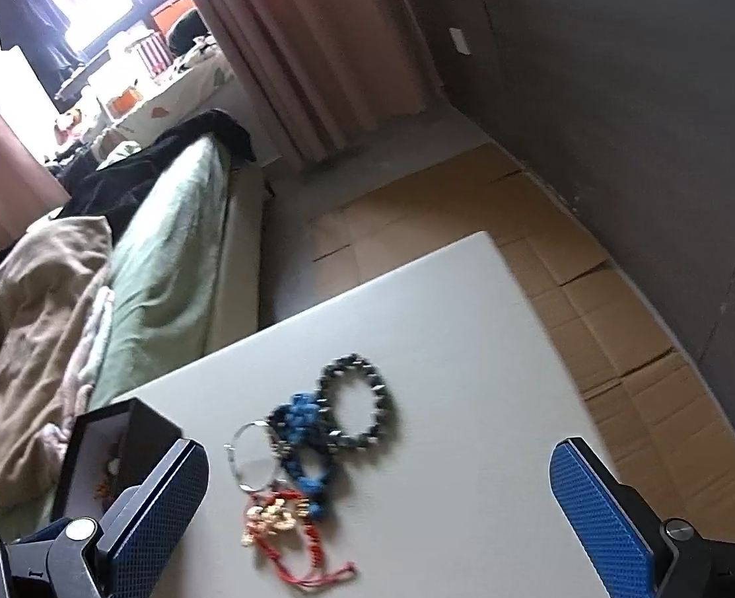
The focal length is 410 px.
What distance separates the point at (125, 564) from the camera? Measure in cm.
The point at (125, 564) sits about 5.8 centimeters away.
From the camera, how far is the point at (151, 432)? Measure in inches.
It's 11.3 inches away.
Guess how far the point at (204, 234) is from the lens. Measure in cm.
Close to 87.2 centimeters.
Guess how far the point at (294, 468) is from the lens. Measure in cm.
25.0 centimeters, roughly.
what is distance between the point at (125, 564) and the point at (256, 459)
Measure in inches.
My estimate is 8.9 inches.
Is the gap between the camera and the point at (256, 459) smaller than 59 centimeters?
Yes.
